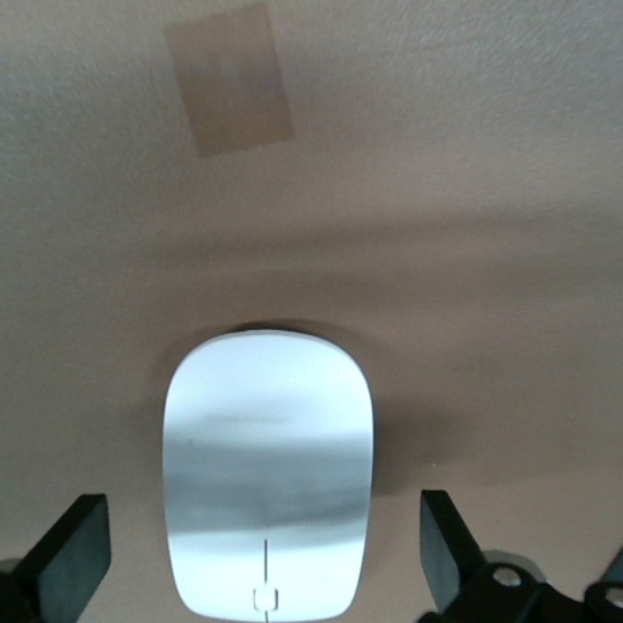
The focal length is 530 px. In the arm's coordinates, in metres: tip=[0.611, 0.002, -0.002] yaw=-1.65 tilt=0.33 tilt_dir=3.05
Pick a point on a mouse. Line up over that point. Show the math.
Mouse: pixel (266, 471)
Spot straight below the gripper: (267, 502)
Error right in the image ≈ 0.001 m
Error up in the image ≈ 0.015 m
Image right, in the arm's axes = (cos(yaw), sin(yaw)) = (cos(-1.65), sin(-1.65)) = (-0.079, -0.997)
Image up, in the arm's axes = (-sin(yaw), cos(yaw)) = (0.997, -0.079)
Move = error right * image right + error up * image up = 0.001 * (-0.079, -0.997) + 0.015 * (0.997, -0.079) = (0.015, -0.002) m
Target = tip + move = (0.611, 0.002) + (0.015, -0.002) = (0.626, 0.000) m
Length of the move = sqrt(0.015^2 + (-0.002)^2) = 0.015 m
Lined up to begin with (within 0.02 m)? 0.015 < 0.02, so yes
